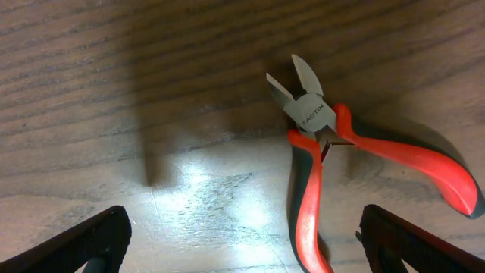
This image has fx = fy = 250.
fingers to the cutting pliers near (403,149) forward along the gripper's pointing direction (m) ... 0.014
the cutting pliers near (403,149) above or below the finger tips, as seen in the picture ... above
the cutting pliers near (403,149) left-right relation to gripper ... right
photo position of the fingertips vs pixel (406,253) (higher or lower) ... higher
